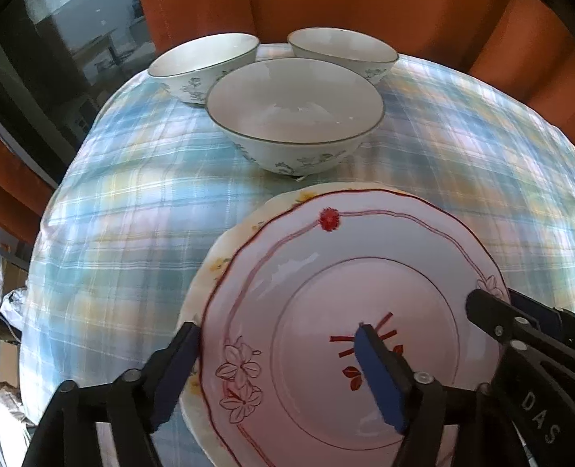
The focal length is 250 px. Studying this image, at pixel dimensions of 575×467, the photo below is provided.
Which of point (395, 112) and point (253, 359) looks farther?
point (395, 112)

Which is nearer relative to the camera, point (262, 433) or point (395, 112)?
point (262, 433)

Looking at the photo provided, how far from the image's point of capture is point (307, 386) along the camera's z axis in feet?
0.36

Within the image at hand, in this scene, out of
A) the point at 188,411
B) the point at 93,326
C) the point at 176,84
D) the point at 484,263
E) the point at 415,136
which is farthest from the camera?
the point at 415,136

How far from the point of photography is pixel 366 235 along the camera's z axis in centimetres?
13.9

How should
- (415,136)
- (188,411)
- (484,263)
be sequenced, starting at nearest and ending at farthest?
(188,411), (484,263), (415,136)

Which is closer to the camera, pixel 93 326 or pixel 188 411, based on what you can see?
pixel 188 411

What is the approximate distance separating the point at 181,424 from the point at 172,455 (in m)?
0.03

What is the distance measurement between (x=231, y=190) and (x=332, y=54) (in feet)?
0.75

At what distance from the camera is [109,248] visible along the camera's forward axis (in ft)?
0.57

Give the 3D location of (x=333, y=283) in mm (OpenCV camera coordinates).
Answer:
(26, 28, 135)

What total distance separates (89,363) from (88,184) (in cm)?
19.0

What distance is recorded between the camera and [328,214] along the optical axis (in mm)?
138

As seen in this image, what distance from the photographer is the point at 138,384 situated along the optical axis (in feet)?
0.19

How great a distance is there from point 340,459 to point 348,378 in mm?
48

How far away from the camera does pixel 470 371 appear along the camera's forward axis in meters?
0.10

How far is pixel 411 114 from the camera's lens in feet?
0.83

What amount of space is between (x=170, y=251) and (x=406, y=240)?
16.4 cm

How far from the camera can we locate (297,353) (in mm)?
119

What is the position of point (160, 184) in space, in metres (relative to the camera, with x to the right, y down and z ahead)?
(-0.113, -0.047, 0.200)

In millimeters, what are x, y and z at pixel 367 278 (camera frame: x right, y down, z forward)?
(46, 25, 136)

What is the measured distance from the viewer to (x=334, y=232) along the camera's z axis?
13.7cm

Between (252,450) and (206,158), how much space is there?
225 mm
